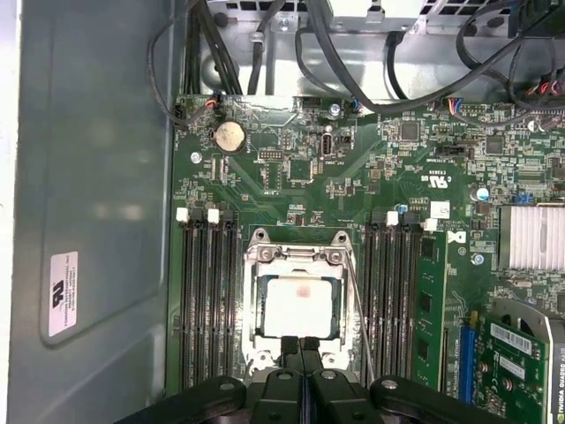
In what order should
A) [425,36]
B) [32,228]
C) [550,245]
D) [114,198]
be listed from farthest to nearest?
[425,36]
[550,245]
[114,198]
[32,228]

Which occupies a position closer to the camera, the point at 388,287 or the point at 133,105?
the point at 133,105

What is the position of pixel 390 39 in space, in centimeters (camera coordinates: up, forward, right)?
(12.7, 24.9, 7.9)

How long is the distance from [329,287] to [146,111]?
0.157 meters

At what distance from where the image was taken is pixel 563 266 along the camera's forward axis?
226 mm

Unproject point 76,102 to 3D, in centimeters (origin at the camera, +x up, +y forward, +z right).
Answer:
(4.2, 12.8, -7.5)

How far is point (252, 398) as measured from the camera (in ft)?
0.351

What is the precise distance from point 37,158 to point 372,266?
195mm

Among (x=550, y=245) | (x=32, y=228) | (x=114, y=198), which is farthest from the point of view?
(x=550, y=245)

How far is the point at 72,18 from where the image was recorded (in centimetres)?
12.2

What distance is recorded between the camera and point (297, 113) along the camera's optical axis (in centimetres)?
24.1

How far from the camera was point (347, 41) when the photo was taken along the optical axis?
0.254m

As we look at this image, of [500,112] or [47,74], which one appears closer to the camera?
[47,74]

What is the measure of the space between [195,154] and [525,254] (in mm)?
228

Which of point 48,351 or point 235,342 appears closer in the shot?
point 48,351

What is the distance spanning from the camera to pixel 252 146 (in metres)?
0.242

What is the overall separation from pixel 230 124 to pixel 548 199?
22.2 cm

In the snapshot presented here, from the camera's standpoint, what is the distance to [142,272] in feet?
0.677

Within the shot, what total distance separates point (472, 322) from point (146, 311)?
20.9 centimetres

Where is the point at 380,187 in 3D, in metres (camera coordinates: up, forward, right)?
(0.019, 0.239, 0.069)

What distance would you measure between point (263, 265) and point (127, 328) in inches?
3.52

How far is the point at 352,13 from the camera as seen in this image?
0.159 metres

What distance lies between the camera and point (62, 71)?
0.117 metres
